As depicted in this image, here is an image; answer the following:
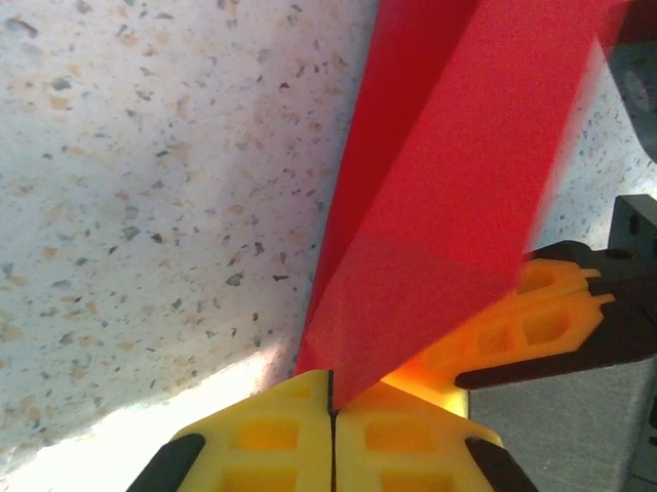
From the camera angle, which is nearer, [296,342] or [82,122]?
[82,122]

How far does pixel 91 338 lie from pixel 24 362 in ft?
0.043

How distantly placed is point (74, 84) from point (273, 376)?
0.084 meters

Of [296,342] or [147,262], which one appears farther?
[296,342]

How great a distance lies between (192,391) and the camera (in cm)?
10.2

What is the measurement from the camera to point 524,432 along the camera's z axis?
0.086 metres

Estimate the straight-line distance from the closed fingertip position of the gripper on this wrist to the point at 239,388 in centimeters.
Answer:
3.0

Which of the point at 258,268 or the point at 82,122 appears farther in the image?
the point at 258,268

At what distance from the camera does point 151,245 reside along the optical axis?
0.298 ft

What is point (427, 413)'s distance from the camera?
6.9 cm

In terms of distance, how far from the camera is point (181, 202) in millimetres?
92

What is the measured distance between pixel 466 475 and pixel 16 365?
0.090 metres

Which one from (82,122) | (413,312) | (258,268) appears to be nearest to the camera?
(413,312)

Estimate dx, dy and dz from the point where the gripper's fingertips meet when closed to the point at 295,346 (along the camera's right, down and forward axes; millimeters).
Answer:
(-11, -6, 19)

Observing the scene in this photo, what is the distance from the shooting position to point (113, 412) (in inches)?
3.70

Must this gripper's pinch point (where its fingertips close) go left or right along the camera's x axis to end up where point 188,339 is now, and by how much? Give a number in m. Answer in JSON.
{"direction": "left", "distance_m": 0.036}

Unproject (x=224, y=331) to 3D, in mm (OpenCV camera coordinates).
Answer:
(-27, 22, 103)

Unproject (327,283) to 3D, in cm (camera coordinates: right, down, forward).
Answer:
(0.0, 0.9, 10.0)

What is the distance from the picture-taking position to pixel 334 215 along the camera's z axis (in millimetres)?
106

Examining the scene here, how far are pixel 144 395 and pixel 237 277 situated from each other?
0.036 m

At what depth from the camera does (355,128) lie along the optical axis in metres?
0.102

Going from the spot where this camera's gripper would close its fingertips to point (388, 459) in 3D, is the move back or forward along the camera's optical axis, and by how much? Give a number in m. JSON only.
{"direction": "back", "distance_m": 0.036}

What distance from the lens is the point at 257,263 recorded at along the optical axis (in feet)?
0.338

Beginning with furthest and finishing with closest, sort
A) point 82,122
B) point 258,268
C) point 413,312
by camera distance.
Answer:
point 258,268 → point 82,122 → point 413,312

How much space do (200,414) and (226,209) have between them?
0.178 ft

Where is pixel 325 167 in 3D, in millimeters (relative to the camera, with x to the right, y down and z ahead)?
(-1, -21, 107)
